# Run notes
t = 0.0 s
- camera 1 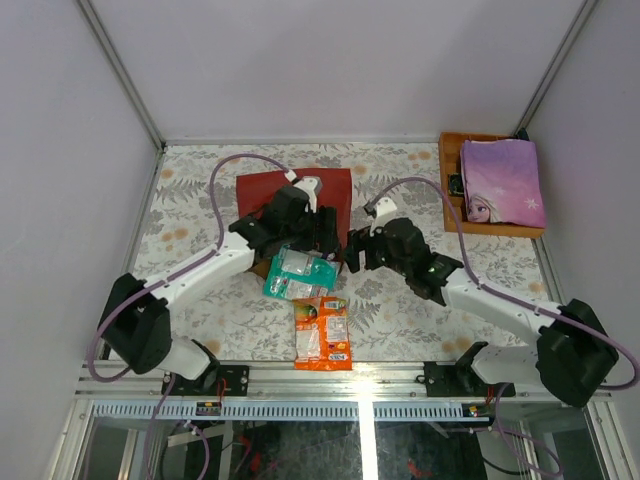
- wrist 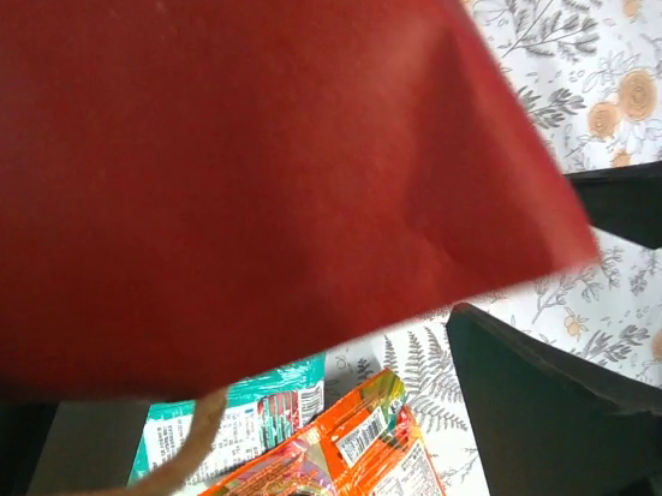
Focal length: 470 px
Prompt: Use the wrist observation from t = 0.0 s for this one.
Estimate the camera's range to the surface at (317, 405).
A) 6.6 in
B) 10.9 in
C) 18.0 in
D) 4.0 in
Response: B

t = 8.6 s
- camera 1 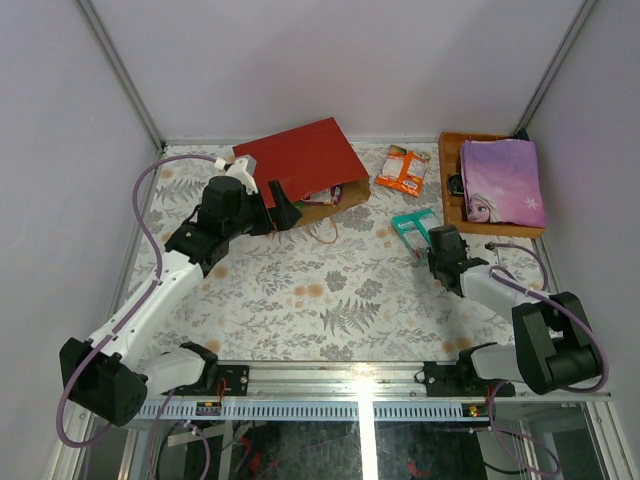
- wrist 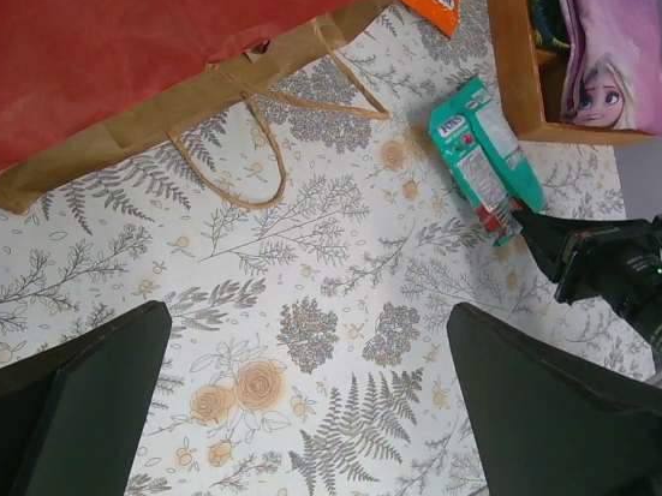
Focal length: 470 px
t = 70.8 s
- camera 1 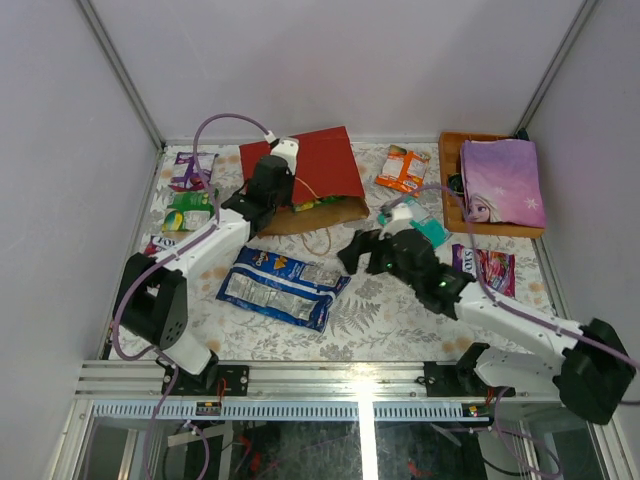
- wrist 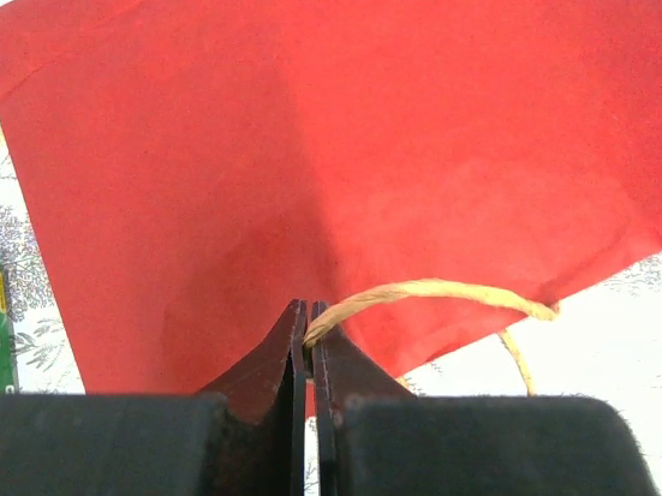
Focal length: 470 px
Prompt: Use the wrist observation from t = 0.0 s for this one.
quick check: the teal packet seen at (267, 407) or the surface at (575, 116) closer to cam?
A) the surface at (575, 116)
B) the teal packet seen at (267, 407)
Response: B

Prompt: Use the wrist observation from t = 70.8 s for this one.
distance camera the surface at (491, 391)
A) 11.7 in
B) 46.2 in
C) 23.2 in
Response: A

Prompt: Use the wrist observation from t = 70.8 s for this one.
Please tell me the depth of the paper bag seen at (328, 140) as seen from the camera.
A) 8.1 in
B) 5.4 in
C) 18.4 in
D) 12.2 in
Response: A

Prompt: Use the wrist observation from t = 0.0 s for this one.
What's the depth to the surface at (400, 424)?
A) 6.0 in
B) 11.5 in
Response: B

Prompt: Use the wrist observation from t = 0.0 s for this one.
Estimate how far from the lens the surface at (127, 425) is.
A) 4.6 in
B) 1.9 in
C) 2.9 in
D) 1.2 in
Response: A

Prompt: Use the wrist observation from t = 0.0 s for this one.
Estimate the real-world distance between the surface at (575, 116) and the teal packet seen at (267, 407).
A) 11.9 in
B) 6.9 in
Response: A

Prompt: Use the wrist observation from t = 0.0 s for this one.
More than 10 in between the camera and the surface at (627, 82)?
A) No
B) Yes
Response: B

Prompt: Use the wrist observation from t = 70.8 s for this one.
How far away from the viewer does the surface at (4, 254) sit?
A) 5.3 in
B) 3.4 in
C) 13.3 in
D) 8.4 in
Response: C

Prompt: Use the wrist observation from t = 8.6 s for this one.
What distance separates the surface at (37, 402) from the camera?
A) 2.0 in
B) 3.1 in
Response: B

